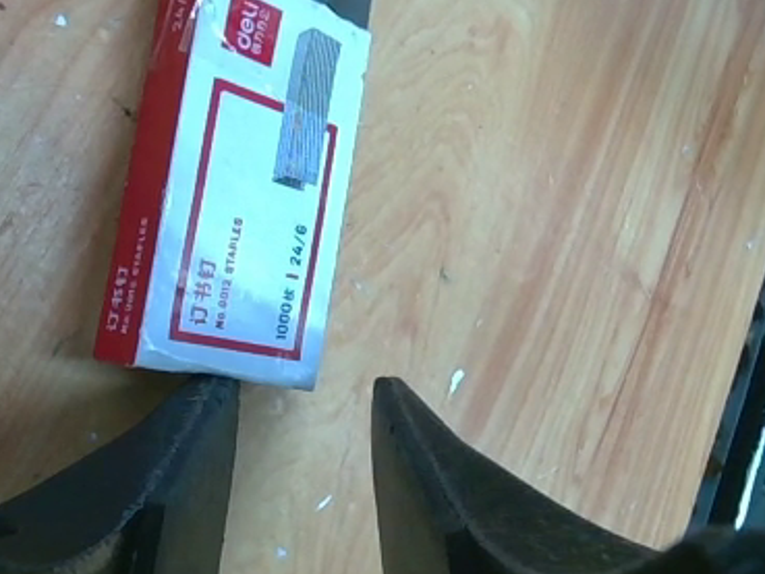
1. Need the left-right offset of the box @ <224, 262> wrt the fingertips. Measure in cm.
1.1 centimeters to the left
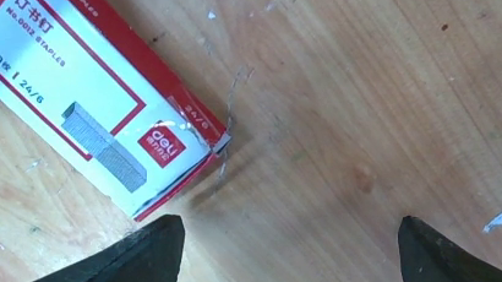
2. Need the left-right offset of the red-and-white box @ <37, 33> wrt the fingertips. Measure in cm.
6.2 centimeters to the left
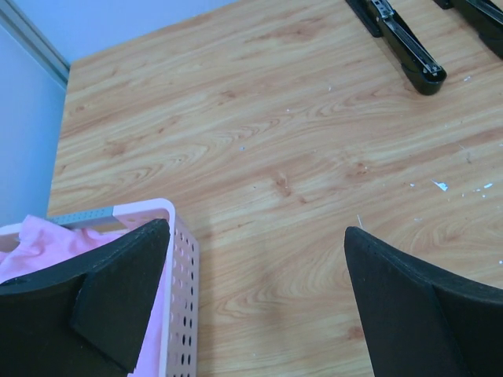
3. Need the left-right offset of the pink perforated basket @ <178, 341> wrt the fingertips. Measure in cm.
6.3 centimeters to the left
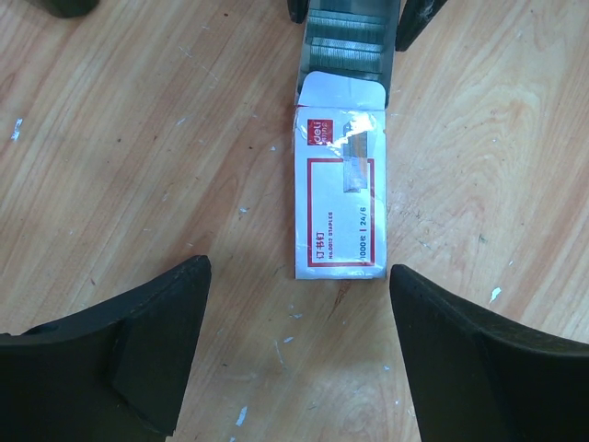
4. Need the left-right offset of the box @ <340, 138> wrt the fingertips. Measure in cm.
1.6 centimeters to the right
